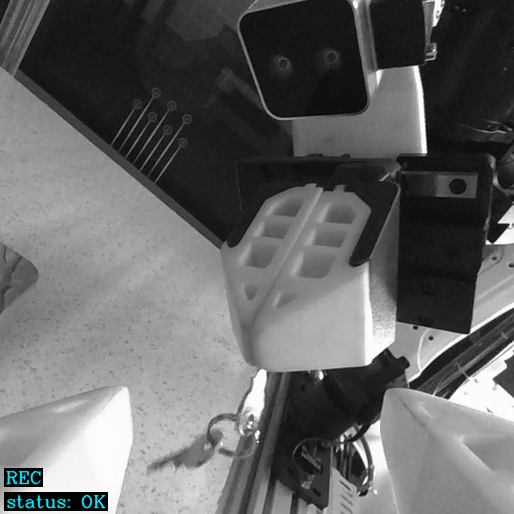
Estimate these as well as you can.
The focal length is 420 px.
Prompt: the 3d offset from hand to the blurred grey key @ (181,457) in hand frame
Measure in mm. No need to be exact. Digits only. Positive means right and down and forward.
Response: (-66, +253, +177)

